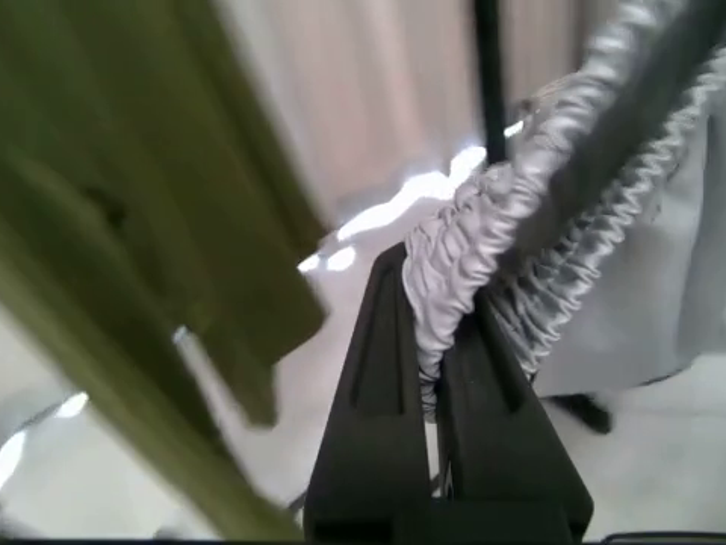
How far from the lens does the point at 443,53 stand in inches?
55.46

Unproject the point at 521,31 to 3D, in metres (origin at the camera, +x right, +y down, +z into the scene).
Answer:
(0.494, -0.763, 1.562)

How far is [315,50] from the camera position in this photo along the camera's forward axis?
46.22 inches

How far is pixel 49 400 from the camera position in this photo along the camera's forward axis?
1149mm

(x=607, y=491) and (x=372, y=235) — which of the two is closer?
(x=607, y=491)

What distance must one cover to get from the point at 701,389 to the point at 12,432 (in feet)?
4.634

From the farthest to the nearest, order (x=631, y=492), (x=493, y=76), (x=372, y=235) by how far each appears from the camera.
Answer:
1. (x=372, y=235)
2. (x=631, y=492)
3. (x=493, y=76)

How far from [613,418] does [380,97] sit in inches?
37.83

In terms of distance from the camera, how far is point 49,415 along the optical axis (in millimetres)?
1155

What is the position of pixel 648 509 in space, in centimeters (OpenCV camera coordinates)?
(43.2, 36.1, 74.2)

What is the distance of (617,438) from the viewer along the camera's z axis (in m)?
0.823

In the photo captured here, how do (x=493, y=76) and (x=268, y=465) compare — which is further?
(x=268, y=465)

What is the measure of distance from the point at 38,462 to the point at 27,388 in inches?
6.50

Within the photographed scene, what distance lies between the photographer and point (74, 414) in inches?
45.36

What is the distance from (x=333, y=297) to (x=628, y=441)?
737 millimetres

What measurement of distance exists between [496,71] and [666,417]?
2.117 ft

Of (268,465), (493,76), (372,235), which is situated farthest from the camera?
(372,235)

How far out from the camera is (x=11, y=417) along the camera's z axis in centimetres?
111.1

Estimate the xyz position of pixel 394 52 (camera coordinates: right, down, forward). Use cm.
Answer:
(7.6, -58.0, 131.0)

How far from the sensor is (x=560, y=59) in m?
1.695

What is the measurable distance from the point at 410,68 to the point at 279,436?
1004 millimetres

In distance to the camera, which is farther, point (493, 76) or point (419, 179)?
point (419, 179)

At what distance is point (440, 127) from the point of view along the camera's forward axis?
151.5 centimetres
